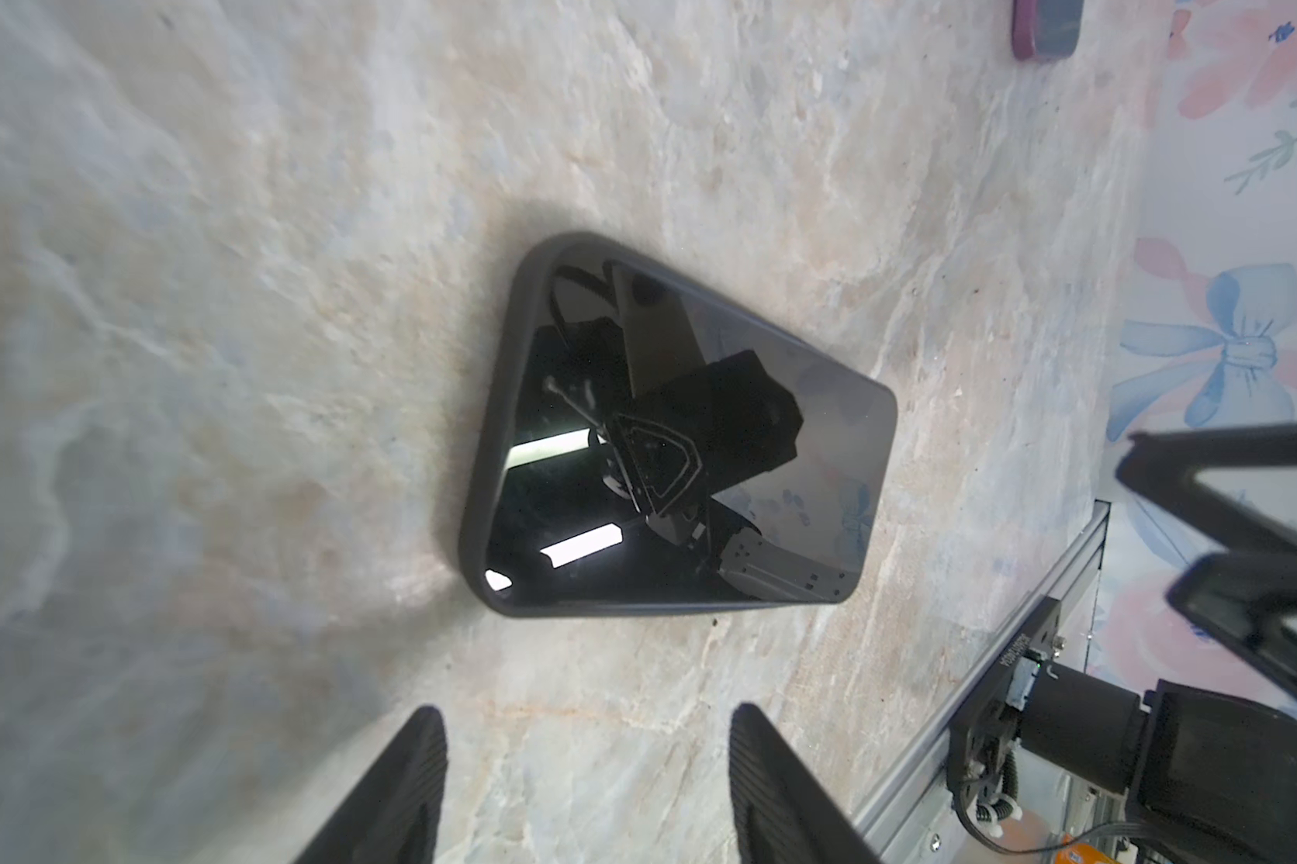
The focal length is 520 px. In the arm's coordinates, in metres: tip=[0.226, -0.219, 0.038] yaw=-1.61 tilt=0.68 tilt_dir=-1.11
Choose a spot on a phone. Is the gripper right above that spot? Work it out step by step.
Phone: pixel (1058, 5)
Spot straight below the gripper: (505, 655)
Gap right in the picture ~ 0.287 m
Gap up in the picture ~ 0.209 m
Picture right, in the arm's axes = (cos(yaw), sin(yaw)) = (cos(-1.61), sin(-1.61)) = (-0.039, -0.999)
Picture up, in the arm's axes = (-sin(yaw), cos(yaw)) = (0.999, -0.039)
Move = gap right * picture right + gap up * picture up = 0.287 * (-0.039, -0.999) + 0.209 * (0.999, -0.039) = (0.198, -0.295) m
New position = tip + move = (0.226, -0.219) + (0.198, -0.295) = (0.424, -0.514) m
Length of the move = sqrt(0.198**2 + (-0.295)**2) = 0.355 m
Lined up (within 0.02 m)? 0.355 >= 0.02, so no
